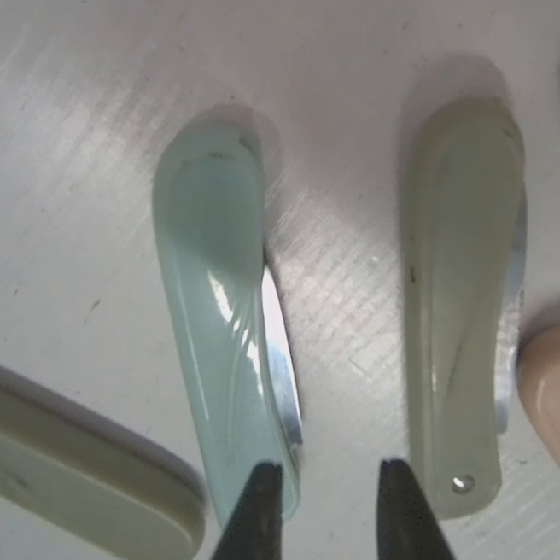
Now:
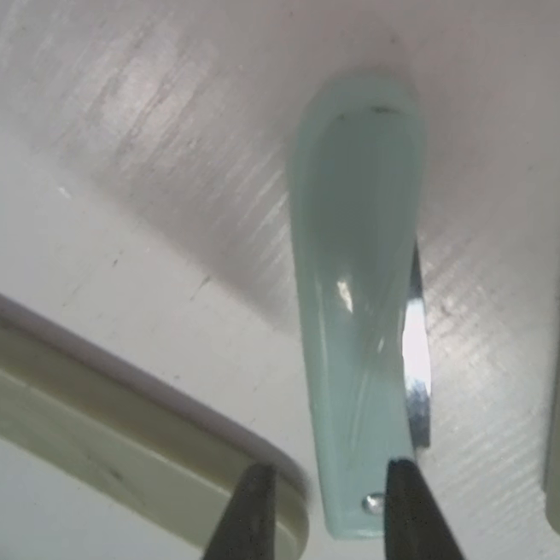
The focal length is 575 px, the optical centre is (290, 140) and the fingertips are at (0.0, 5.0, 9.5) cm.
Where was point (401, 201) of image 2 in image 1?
[246, 230]
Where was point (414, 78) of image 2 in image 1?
[254, 126]
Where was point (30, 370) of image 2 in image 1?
out of view
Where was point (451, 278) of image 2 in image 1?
[307, 293]
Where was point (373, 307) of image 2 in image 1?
[238, 320]
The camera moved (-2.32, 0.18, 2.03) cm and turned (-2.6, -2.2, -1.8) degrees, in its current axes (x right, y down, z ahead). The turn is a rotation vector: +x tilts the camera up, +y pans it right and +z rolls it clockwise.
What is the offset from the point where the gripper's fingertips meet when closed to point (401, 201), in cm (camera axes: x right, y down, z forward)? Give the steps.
In image 1: (246, 230)
Lens distortion: small
With the camera's turn undone = (246, 230) rotated by (2.6, 2.2, 1.8) degrees = (266, 202)
Disparity in x = 266 - 401 = -135 px
Pixels from centre = 266 - 290 = -24 px
Depth = (focal length * move right - pixels from centre * move ahead) / disparity = (575 * (-2.32) - (-24) * 2.03) / (-135) = (-1334 - (-48.72)) / (-135) = -1285.28 / (-135) = 9.5 cm
Right of the camera = (x - centre x) * depth / focal length = (401 - 290) * 9.5 / 575 = 1.8 cm
Down from the camera = (y - centre y) * depth / focal length = (201 - 140) * 9.5 / 575 = 1.0 cm
Offset = (right, down, depth) - fingertips = (1.8, 1.0, 9.5) - (0.0, 5.0, 9.5) = (1.8, -4.0, 0.0) cm
Between the fingers? no
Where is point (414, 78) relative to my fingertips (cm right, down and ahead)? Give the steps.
In image 1: (254, 126)
Lens distortion: small
With the camera's turn undone = (254, 126) rotated by (2.6, 2.2, 1.8) degrees = (277, 99)
Disparity in x = 277 - 414 = -137 px
Pixels from centre = 277 - 290 = -13 px
Depth = (focal length * move right - pixels from centre * move ahead) / disparity = (575 * (-2.32) - (-13) * 2.03) / (-137) = (-1334 - (-26.39)) / (-137) = -1307.61 / (-137) = 9.5 cm
Right of the camera = (x - centre x) * depth / focal length = (414 - 290) * 9.5 / 575 = 2.0 cm
Down from the camera = (y - centre y) * depth / focal length = (78 - 140) * 9.5 / 575 = -1.0 cm
Offset = (right, down, depth) - fingertips = (2.0, -1.0, 9.5) - (0.0, 5.0, 9.5) = (2.0, -6.0, 0.0) cm
Between the fingers? no
